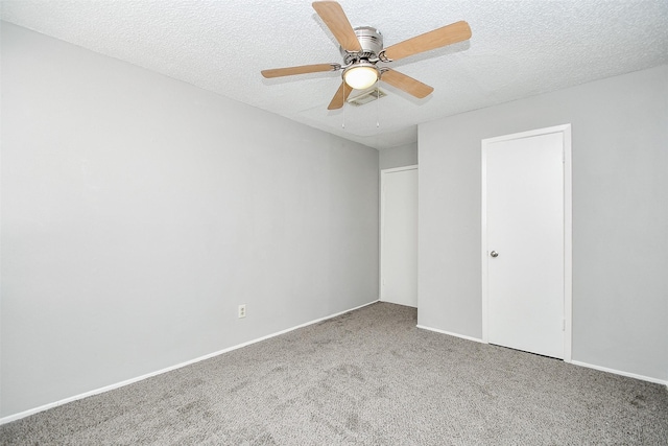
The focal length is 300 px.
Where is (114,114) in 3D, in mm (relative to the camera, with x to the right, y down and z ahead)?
(-1631, -806, 2256)

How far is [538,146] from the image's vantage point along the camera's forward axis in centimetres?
285

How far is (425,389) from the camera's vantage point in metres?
2.25

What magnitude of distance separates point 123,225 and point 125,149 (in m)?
0.57

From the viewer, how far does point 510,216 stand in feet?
9.83

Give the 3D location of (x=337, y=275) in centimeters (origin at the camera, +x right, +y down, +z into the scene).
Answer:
(5, 71, 412)

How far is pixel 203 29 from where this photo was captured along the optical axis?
6.27ft

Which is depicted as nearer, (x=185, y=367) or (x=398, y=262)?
(x=185, y=367)

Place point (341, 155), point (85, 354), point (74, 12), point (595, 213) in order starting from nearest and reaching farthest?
point (74, 12) → point (85, 354) → point (595, 213) → point (341, 155)

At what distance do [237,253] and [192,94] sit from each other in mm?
1501

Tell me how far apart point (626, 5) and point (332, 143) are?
291cm

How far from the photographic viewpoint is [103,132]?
7.24 ft

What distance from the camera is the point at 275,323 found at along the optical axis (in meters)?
3.35

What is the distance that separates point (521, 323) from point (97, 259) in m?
3.65

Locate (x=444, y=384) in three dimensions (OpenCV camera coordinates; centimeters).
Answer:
(84, 123, 230)

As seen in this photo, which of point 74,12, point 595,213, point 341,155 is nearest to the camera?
point 74,12

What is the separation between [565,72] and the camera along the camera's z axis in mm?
2441

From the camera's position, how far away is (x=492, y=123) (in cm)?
312

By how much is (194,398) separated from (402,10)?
2.81m

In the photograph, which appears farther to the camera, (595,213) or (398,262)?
(398,262)

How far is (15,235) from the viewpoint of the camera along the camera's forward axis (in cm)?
187

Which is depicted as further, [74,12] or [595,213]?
[595,213]

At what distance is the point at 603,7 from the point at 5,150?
3593 millimetres
